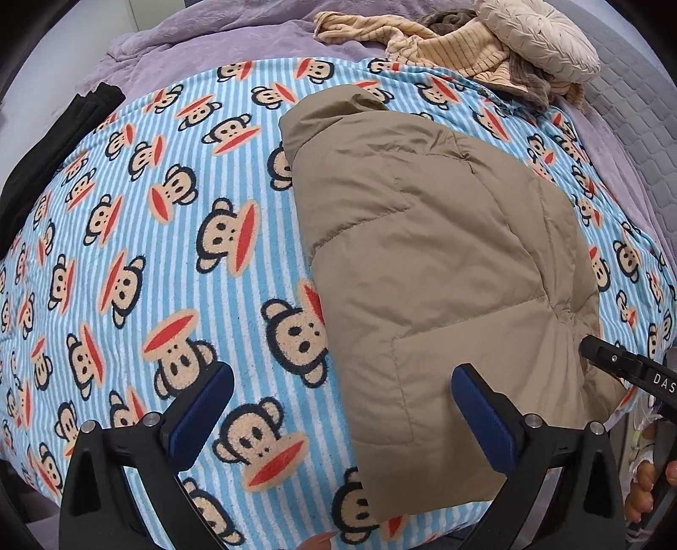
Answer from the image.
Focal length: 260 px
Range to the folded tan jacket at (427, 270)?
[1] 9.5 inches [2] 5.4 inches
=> 2
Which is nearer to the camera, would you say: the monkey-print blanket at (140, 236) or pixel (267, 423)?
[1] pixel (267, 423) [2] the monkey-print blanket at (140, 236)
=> 1
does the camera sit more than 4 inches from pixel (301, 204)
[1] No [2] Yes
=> 2
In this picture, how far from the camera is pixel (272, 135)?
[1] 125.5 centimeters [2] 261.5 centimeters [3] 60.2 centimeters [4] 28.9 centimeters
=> 4
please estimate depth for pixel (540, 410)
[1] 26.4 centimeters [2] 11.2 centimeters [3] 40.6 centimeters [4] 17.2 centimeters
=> 2
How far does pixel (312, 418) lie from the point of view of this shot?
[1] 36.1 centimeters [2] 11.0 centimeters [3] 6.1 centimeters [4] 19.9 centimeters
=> 4
